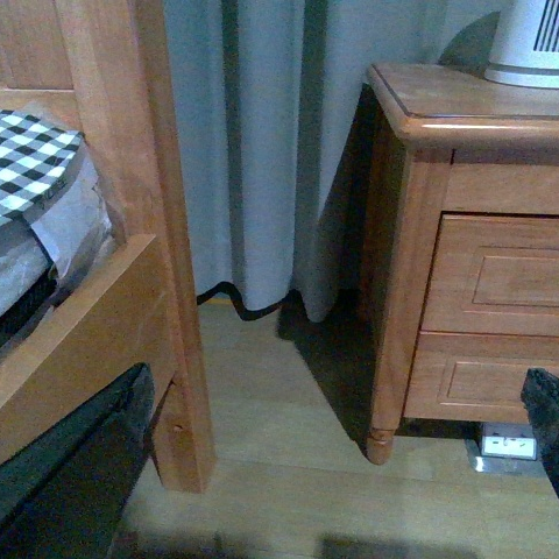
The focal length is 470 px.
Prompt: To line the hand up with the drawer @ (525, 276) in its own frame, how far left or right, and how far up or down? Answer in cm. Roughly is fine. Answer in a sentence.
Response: It's 23 cm to the right and 16 cm down.

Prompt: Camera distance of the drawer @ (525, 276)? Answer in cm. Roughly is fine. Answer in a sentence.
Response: That's 47 cm.

